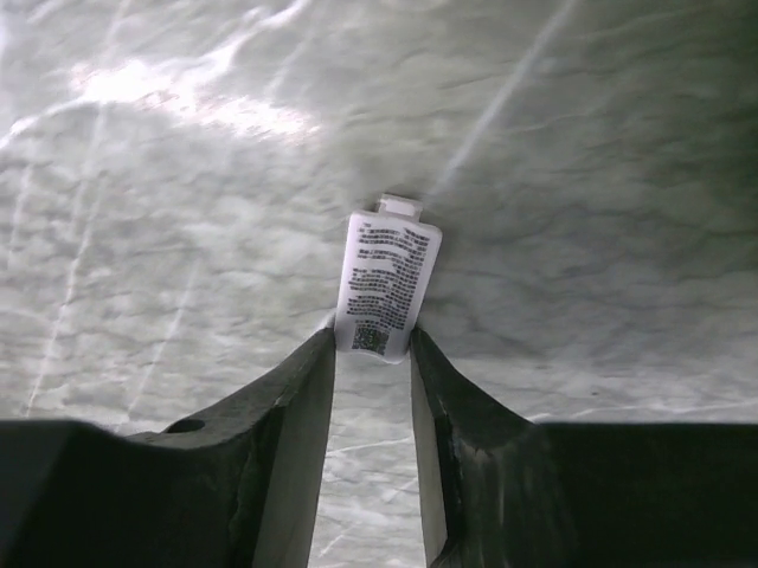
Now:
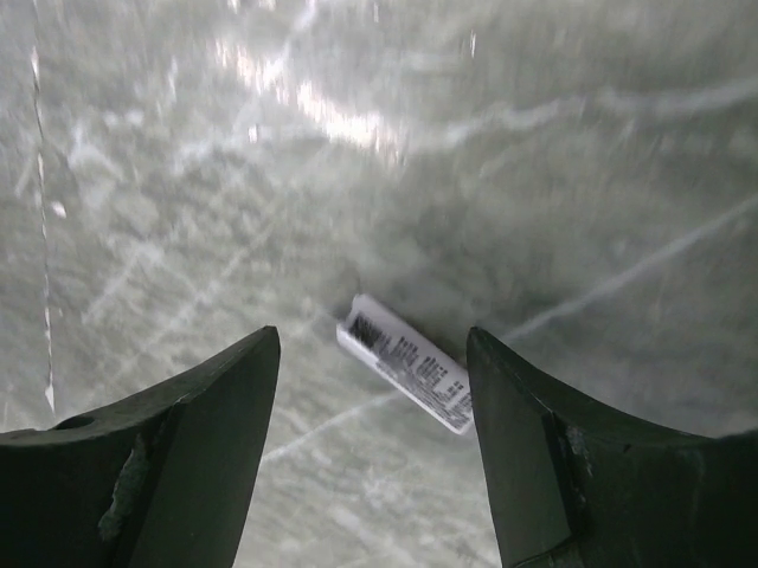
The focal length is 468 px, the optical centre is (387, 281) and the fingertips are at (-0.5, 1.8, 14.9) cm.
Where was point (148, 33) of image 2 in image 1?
out of view
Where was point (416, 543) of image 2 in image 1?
[382, 501]
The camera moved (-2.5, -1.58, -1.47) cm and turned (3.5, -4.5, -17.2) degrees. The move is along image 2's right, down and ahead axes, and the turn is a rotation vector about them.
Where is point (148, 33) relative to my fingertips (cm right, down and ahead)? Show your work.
Match in image 1: out of view, so can't triangulate
Depth by eye ≈ 13.8 cm
Right of the camera = (x − centre x) × depth ÷ focal length = (148 − 387) × 13.8 ÷ 468 = -7.0 cm
Down from the camera = (y − centre y) × depth ÷ focal length = (33 − 281) × 13.8 ÷ 468 = -7.3 cm
Offset = (right, down, depth) − fingertips = (-7.0, -7.3, 13.8) − (-0.5, 1.8, 14.9) = (-6.5, -9.1, -1.1) cm
Between the fingers? no
